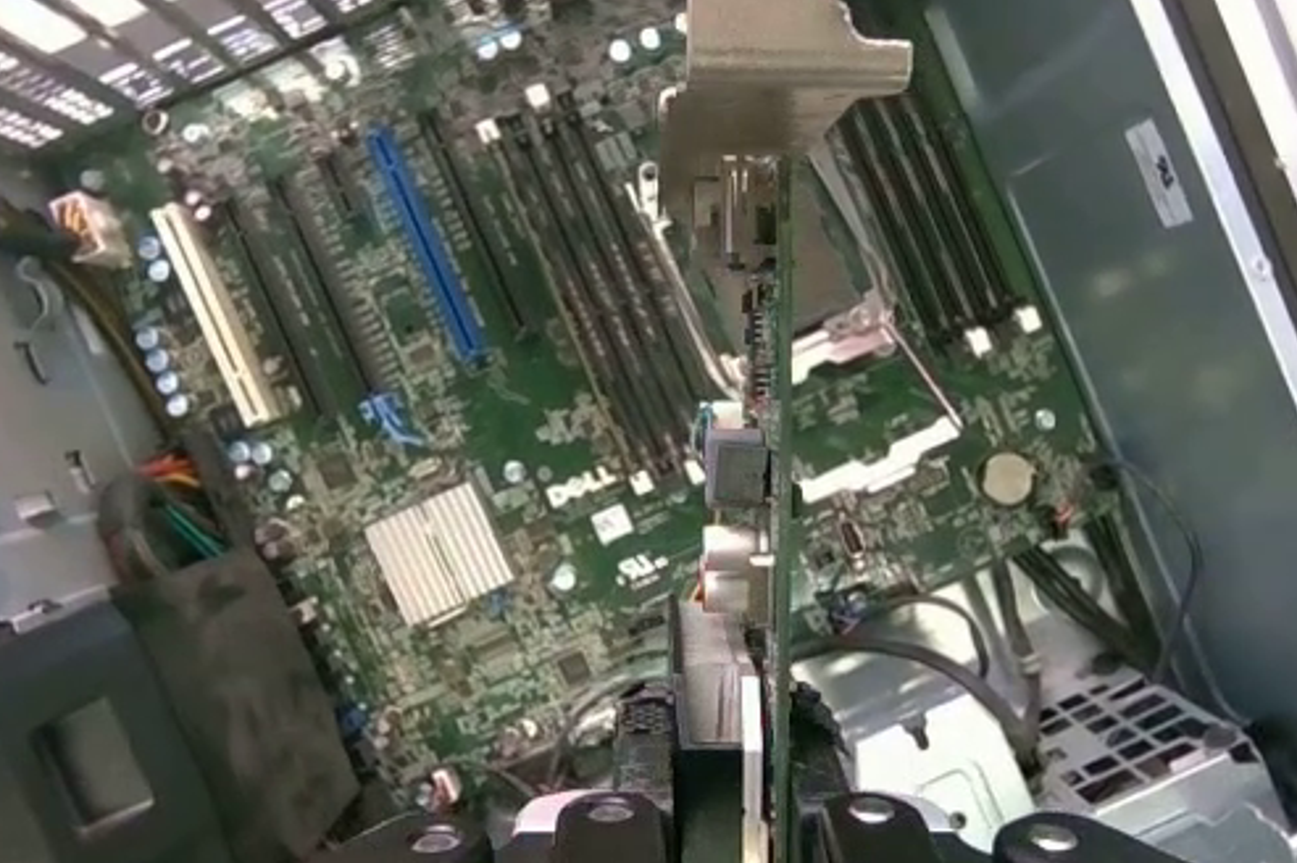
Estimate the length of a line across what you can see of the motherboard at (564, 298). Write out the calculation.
Physical size: about 30.6 cm
Endpoints: (220, 455), (960, 119)
Size in the image = sqrt((960 - 220)^2 + (455 - 119)^2) = 813 px
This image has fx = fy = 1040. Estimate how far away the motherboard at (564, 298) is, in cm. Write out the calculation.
Depth = focal length * physical size / size in the image = 1040 * 30.6 / 813 = 39.1 cm
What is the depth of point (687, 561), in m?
0.40
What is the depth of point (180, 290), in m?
0.39
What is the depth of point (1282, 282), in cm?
25.0
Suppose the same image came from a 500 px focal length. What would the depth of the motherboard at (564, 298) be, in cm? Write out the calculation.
Depth = focal length * physical size / size in the image = 500 * 30.6 / 813 = 18.8 cm
